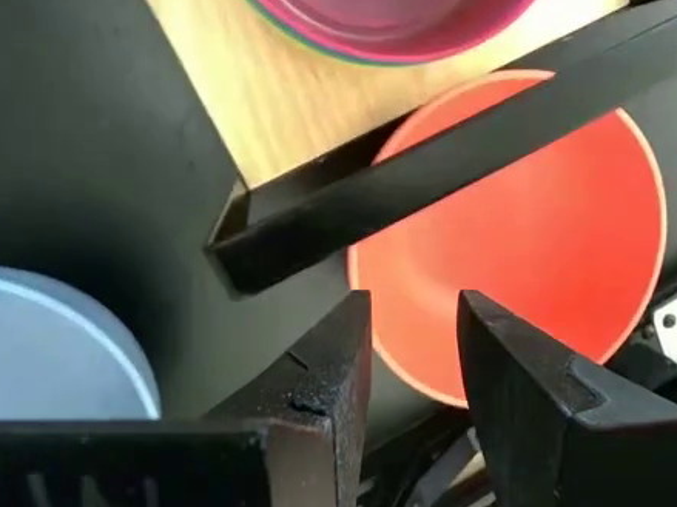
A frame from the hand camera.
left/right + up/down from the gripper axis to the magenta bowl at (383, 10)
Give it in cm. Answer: left by 0.7, then up by 7.1
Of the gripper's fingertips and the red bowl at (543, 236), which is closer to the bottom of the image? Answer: the gripper's fingertips
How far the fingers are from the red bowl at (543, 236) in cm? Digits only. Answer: 19.9
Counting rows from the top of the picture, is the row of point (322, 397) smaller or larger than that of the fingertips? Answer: larger
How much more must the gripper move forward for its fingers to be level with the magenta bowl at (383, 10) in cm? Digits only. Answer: 16.4
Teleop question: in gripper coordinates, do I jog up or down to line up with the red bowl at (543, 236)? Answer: down
